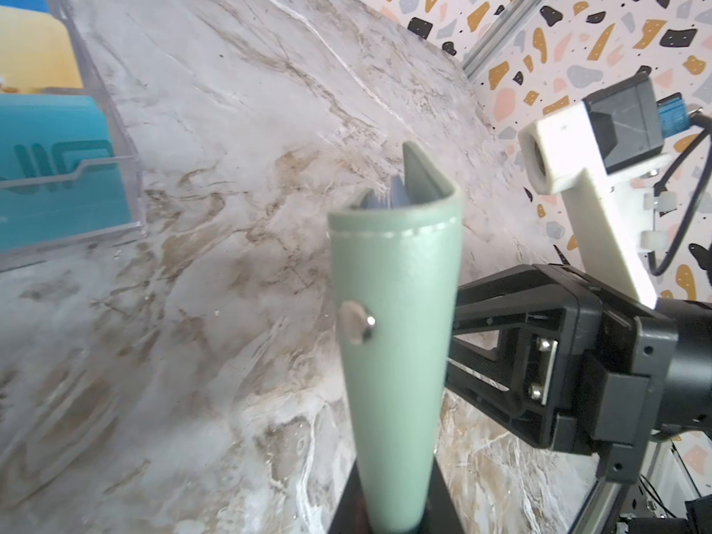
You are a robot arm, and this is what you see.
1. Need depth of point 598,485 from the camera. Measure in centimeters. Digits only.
36.5
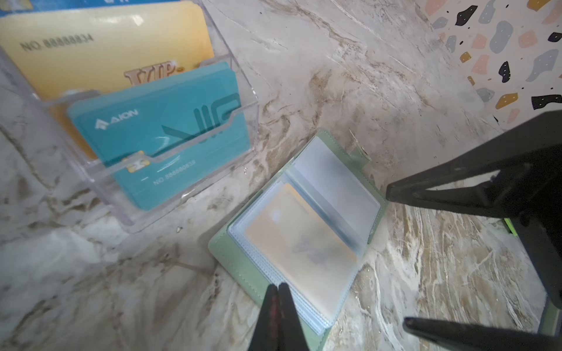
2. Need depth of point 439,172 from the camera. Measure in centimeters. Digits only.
11.6
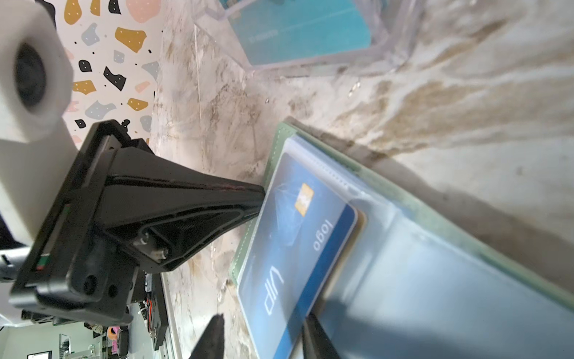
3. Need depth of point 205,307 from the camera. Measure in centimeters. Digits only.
21.4
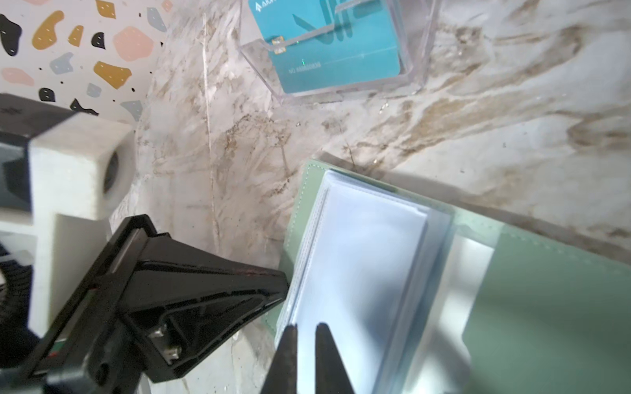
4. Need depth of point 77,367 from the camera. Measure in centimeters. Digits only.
9.8
